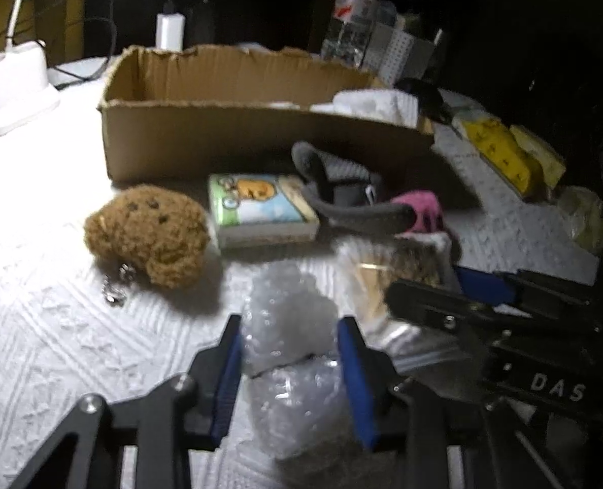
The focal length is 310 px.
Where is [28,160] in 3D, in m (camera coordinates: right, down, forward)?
(-0.232, -0.073, 0.182)

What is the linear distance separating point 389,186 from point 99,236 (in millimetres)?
242

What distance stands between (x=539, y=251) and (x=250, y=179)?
348mm

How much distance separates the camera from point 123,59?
19.5 cm

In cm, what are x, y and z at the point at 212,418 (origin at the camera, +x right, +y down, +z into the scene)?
(-2.2, 4.5, 6.8)

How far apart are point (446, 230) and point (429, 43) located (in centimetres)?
42.3

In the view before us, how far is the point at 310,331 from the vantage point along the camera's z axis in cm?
10.7

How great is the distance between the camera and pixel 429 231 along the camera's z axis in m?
0.21

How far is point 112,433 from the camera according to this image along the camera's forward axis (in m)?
0.06

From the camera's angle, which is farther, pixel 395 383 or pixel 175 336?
pixel 175 336

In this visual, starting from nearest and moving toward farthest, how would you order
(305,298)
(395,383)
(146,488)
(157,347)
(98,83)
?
1. (146,488)
2. (395,383)
3. (305,298)
4. (157,347)
5. (98,83)

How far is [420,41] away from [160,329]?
0.58 metres

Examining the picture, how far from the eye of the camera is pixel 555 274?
11.20 inches

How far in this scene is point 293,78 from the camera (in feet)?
0.95

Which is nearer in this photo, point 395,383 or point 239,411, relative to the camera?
point 395,383

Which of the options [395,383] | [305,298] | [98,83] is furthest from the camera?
[98,83]

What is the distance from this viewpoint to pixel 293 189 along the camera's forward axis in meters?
0.20

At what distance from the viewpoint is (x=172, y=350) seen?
13.8cm

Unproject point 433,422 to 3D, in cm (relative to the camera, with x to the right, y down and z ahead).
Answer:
(3.3, 4.3, 6.2)

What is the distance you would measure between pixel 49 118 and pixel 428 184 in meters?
0.41

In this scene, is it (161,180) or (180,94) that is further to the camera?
(180,94)

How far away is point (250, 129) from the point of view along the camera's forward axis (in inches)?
7.45

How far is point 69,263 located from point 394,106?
277 mm
